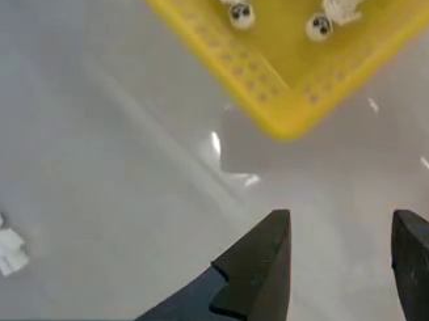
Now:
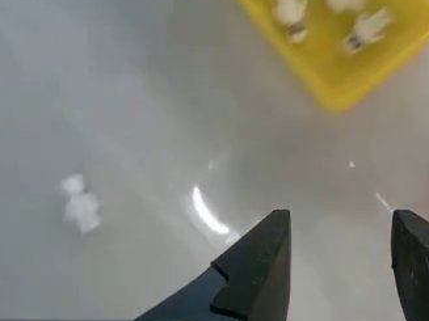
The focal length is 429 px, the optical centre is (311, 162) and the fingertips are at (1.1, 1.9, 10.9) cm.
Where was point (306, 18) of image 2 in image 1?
out of view
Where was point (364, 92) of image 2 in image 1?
[331, 103]
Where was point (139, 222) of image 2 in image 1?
[73, 259]
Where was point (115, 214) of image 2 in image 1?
[45, 251]
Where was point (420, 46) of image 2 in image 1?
[412, 32]
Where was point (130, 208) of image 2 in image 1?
[60, 244]
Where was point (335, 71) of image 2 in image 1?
[298, 65]
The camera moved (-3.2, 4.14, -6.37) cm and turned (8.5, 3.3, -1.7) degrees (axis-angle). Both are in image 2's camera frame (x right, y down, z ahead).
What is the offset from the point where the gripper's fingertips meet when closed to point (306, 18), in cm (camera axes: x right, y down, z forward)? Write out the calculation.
Match in image 1: out of view, so can't triangulate
Depth by eye ≈ 26.7 cm
Right of the camera = (x − centre x) × depth ÷ focal length = (306 − 311) × 26.7 ÷ 429 = -0.3 cm
Down from the camera = (y − centre y) × depth ÷ focal length = (18 − 162) × 26.7 ÷ 429 = -9.0 cm
From the fingertips = (right, down, depth) − fingertips = (-0.3, -9.0, 26.7) − (1.1, 1.9, 10.9) = (-1.4, -10.9, 15.8) cm
Between the fingers? no
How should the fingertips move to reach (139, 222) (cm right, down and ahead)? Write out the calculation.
Match in image 1: (73, 259)
Lens distortion: small
With the camera's turn undone = (73, 259) rotated by (-8.5, -3.3, 1.7) degrees = (23, 325)
Parallax in x = 23 − 139 = -116 px
Pixels from centre = 23 − 311 = -288 px
Depth = (focal length × move right − pixels from centre × move ahead) ÷ parallax = (429 × (-3.2) − (-288) × (-6.37)) ÷ (-116) = (-1372.8 − 1834.56) ÷ (-116) = -3207.36 ÷ (-116) = 27.6 cm
Right of the camera = (x − centre x) × depth ÷ focal length = (139 − 311) × 27.6 ÷ 429 = -11.1 cm
Down from the camera = (y − centre y) × depth ÷ focal length = (222 − 162) × 27.6 ÷ 429 = 3.9 cm
From the fingertips = (right, down, depth) − fingertips = (-11.1, 3.9, 27.6) − (1.1, 1.9, 10.9) = (-12.2, 2.0, 16.7) cm
Between the fingers? no
